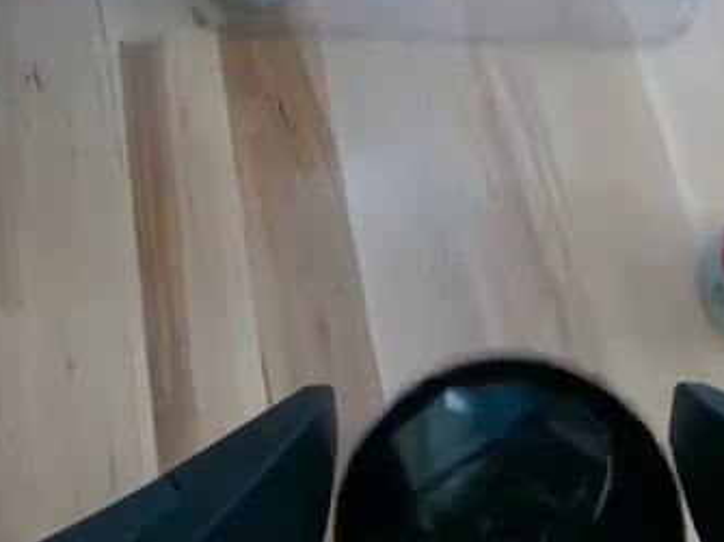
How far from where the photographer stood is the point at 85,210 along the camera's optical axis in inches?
12.13

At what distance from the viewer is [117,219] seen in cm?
30.5

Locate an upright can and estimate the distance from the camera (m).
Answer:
(513, 515), 0.102 m

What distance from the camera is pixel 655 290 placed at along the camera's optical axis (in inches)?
10.48

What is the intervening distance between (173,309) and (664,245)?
0.653 ft

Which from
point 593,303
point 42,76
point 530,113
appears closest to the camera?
point 593,303

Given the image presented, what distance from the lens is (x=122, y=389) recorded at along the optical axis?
11.17 inches

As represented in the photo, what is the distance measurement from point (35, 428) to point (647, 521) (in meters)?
0.250

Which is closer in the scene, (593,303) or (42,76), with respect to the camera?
(593,303)

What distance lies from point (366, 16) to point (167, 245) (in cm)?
13.3

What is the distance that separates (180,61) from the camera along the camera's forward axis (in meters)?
0.323

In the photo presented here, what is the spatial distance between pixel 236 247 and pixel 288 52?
0.092m

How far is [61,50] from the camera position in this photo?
13.10 inches

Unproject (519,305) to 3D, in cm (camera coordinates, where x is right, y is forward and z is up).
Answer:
(6.3, 27.2, -1.4)

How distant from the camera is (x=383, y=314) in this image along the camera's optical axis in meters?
0.278

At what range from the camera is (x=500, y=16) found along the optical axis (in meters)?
0.310

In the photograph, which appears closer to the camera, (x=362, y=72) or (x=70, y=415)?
(x=70, y=415)

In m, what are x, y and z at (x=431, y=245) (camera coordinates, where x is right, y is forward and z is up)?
(0.029, 0.284, 0.010)
